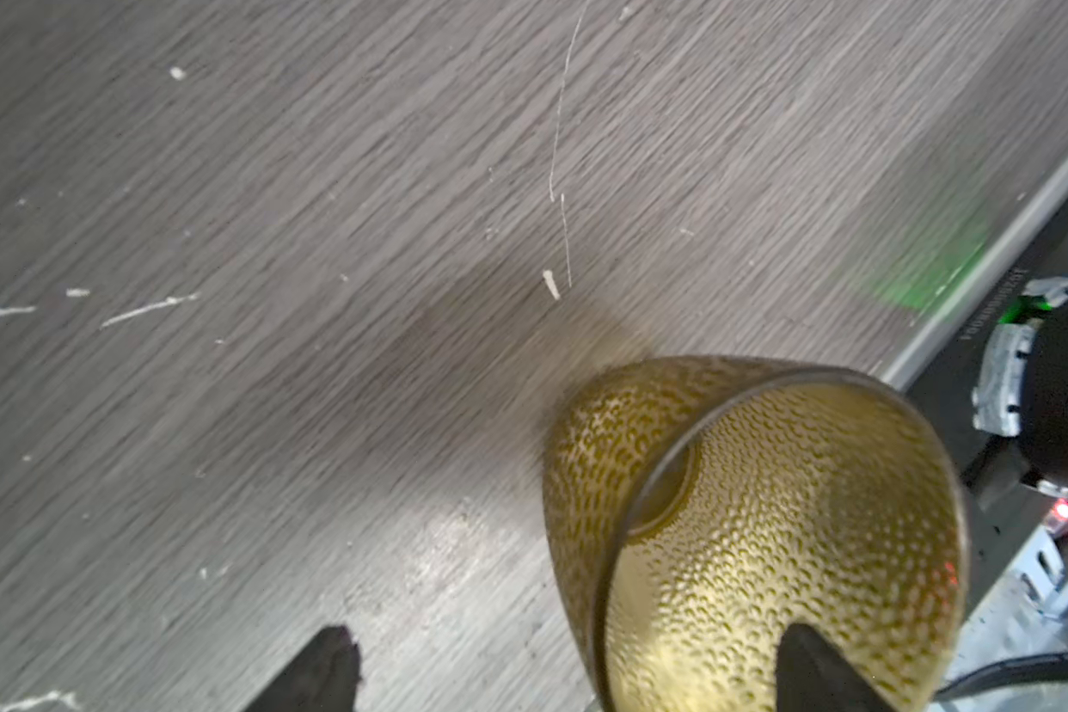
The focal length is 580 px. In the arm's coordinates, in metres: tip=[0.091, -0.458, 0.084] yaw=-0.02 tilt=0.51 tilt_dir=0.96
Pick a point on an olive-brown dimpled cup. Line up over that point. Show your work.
Olive-brown dimpled cup: at (758, 555)
Spot straight below the gripper: (555, 661)
Gap right in the image ≈ 0.062 m
Gap up in the image ≈ -0.003 m
Image right, in the arm's axes = (cos(yaw), sin(yaw)) = (cos(-0.02), sin(-0.02)) = (1.000, -0.020)
Image up, in the arm's axes = (-sin(yaw), cos(yaw)) = (0.020, 1.000)
Move = gap right · image right + gap up · image up = 0.062 · (1.000, -0.020) + (-0.003) · (0.020, 1.000) = (0.062, -0.004) m
New position = tip + move = (0.091, -0.458) + (0.062, -0.004) = (0.153, -0.462) m
Length of the move = √(0.062² + (-0.004)²) = 0.062 m
Already lined up (within 0.02 m)? 0.062 ≥ 0.02, so no
